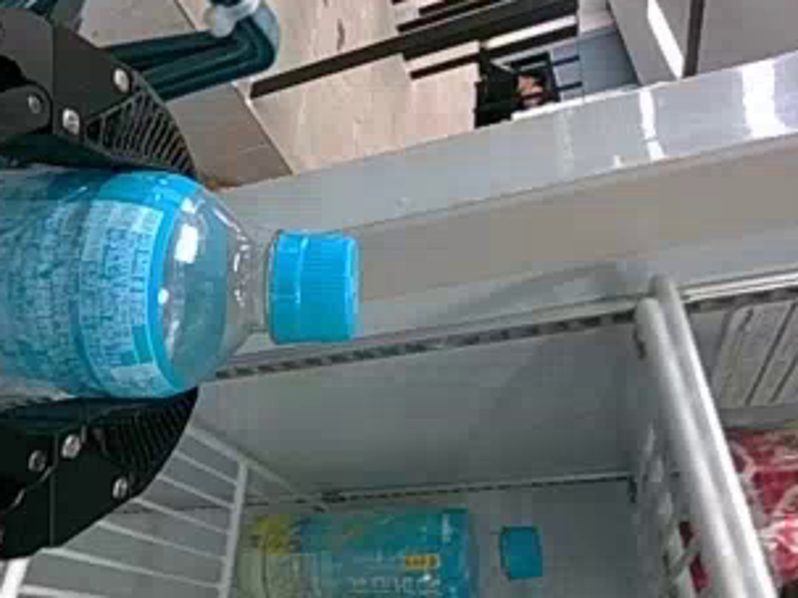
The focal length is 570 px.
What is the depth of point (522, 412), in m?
0.365
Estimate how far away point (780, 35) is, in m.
3.102
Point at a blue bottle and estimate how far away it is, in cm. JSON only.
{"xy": [96, 283], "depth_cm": 13.7}
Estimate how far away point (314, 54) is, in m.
1.537
